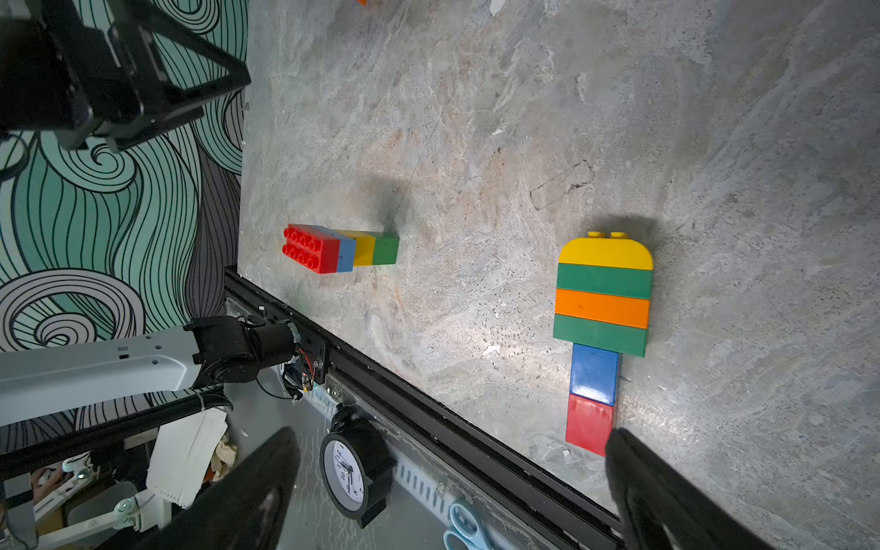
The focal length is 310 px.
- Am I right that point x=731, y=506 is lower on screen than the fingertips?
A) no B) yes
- B
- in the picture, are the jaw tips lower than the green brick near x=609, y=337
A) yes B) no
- A
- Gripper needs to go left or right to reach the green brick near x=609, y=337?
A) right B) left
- A
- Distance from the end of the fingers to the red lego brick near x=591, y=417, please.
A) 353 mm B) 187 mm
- B
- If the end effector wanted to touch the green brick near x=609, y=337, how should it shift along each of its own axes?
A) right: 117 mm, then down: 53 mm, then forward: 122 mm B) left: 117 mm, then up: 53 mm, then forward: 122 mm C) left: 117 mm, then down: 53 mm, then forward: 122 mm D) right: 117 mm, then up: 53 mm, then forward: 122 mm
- A
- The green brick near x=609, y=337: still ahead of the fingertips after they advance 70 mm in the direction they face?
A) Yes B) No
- A
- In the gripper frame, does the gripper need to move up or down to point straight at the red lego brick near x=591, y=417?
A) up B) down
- B
